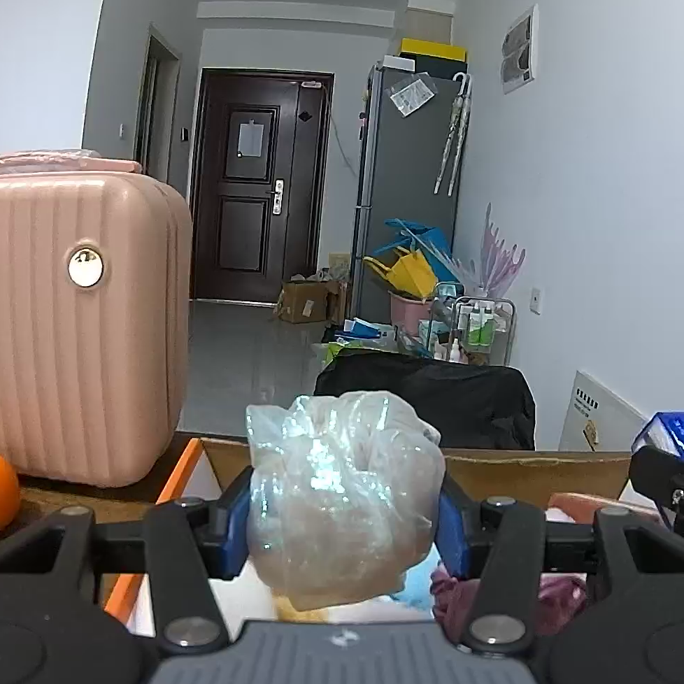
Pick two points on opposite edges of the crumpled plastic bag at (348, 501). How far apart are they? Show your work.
Actual span ~ 4.4 cm
Endpoints: (250, 501), (438, 501)
Span in the image = 438 - 250 = 188 px
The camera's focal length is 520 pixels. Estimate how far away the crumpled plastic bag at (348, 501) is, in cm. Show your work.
Depth = focal length * actual span / span in the image = 520 * 4.4 / 188 = 12.2 cm
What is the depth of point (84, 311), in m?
0.31
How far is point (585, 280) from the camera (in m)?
1.40
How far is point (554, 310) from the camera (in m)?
1.59
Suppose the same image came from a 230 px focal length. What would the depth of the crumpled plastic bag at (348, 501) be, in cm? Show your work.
Depth = focal length * actual span / span in the image = 230 * 4.4 / 188 = 5.4 cm
